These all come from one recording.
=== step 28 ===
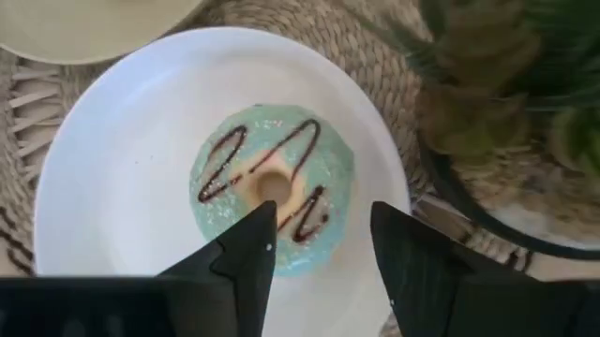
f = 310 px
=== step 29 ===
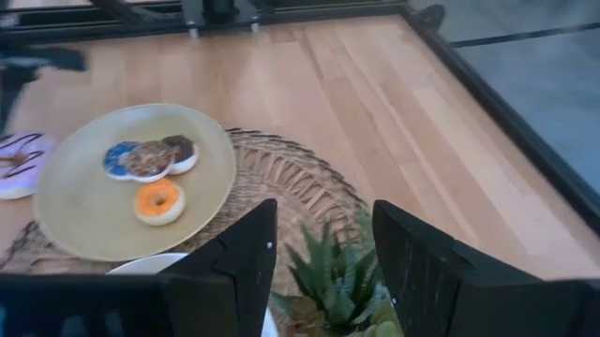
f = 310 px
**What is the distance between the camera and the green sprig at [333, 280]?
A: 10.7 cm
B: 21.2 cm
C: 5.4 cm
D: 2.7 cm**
B

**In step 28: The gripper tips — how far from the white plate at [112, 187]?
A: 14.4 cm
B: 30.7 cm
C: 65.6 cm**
A

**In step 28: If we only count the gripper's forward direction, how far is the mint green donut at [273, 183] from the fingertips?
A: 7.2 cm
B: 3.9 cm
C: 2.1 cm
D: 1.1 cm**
B

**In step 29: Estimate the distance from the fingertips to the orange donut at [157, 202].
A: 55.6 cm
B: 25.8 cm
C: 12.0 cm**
B

